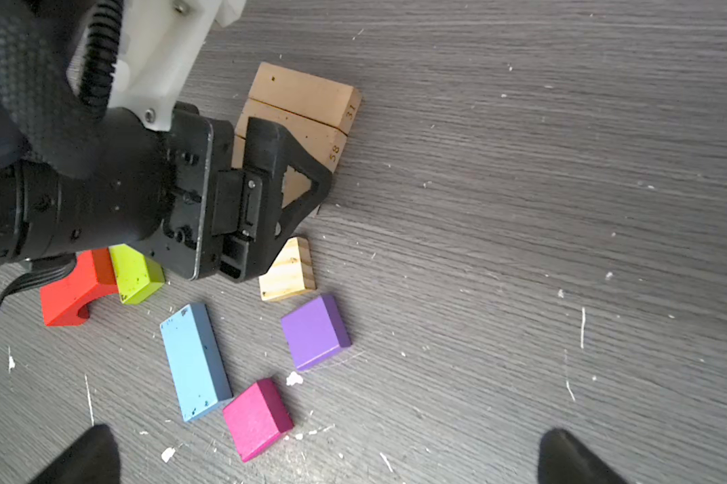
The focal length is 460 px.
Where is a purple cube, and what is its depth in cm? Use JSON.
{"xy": [317, 337], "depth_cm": 24.5}
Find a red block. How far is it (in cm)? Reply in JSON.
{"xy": [68, 295], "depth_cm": 32.6}
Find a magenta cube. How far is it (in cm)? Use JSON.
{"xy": [258, 419], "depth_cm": 25.2}
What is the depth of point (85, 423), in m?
0.33
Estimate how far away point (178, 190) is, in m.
0.18
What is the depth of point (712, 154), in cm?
19.5
